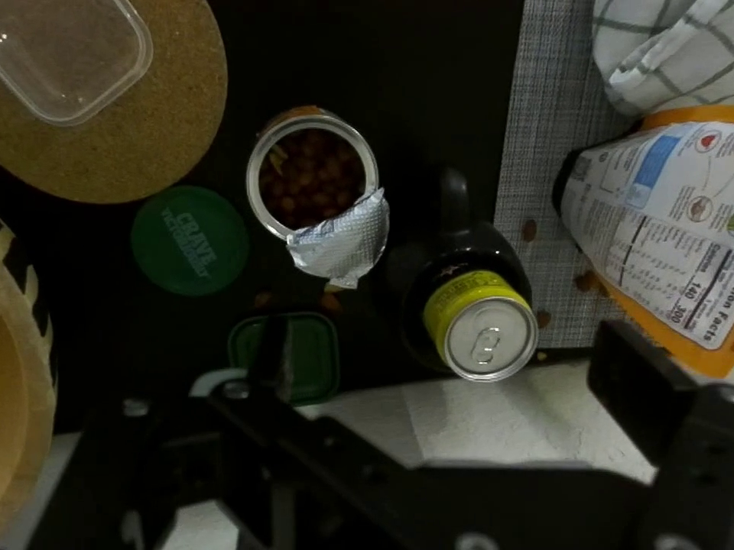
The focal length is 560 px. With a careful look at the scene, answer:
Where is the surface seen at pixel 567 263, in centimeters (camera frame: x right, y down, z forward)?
(16.7, -0.9, 48.1)

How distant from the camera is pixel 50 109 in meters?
0.348

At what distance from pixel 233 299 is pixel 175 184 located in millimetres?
101

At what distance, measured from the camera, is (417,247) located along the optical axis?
362mm

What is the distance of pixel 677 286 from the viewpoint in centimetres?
33.7

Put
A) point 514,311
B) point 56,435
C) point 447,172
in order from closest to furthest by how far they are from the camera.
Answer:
1. point 514,311
2. point 447,172
3. point 56,435

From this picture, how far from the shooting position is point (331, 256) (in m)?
0.368

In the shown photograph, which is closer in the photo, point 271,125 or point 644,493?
point 644,493

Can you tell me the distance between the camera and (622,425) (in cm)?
14.6

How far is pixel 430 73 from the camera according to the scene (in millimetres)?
403

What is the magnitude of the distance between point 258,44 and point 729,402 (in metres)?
0.349

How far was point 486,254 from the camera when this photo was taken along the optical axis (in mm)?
349

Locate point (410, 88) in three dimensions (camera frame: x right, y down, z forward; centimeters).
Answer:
(3.0, -13.3, 40.5)

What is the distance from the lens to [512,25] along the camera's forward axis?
0.399 m

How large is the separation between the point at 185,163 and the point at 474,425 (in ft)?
0.991

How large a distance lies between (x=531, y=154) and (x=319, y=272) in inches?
7.59

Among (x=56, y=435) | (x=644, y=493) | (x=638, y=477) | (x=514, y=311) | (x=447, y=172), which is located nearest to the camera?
(x=644, y=493)

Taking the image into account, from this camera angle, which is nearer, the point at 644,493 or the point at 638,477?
the point at 644,493

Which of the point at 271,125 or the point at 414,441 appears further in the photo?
the point at 414,441

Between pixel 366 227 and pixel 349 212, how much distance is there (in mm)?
15

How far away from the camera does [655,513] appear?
0.077 m

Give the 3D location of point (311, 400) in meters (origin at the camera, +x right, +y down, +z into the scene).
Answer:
(-0.049, 0.110, 0.489)

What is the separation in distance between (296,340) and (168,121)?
0.198 meters
